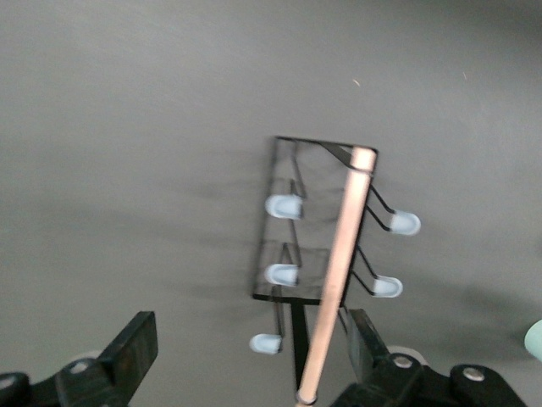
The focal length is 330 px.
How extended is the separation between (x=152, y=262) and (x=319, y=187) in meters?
0.253

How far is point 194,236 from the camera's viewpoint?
1.466ft

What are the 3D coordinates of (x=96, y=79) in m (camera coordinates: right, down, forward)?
(-0.212, -0.153, 0.391)

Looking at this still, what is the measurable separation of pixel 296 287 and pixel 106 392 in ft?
1.291

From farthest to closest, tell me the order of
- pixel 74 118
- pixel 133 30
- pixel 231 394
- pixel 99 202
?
1. pixel 231 394
2. pixel 99 202
3. pixel 74 118
4. pixel 133 30

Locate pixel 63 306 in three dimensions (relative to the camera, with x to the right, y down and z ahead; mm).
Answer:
(-306, 144, 473)

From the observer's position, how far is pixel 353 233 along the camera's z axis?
0.260m

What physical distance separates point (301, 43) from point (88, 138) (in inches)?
11.27

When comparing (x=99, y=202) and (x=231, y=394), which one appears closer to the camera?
(x=99, y=202)

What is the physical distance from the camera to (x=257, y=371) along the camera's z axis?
507 millimetres

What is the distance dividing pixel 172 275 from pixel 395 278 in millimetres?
316

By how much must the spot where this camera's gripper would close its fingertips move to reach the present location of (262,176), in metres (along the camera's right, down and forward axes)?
(-0.003, -0.101, 0.261)

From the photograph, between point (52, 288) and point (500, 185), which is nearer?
point (500, 185)

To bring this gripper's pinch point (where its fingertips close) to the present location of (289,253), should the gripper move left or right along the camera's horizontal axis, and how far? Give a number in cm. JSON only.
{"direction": "right", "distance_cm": 3.2}

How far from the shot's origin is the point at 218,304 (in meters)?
0.476

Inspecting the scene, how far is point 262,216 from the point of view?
1.444 feet

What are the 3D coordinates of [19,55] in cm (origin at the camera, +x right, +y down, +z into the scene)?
(-29.8, -17.8, 38.3)

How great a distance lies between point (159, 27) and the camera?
0.376 metres

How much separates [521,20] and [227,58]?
1.129ft

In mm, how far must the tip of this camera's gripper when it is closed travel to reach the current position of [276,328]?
345

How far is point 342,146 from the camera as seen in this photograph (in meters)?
0.415

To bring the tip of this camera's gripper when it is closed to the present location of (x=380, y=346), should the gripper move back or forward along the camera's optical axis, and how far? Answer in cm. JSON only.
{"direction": "back", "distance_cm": 4.7}

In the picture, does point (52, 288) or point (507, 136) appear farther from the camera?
point (52, 288)

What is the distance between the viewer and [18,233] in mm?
443

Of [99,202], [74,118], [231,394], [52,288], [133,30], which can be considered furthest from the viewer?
[231,394]

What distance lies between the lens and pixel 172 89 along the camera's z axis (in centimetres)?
39.5

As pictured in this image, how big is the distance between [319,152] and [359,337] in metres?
0.314
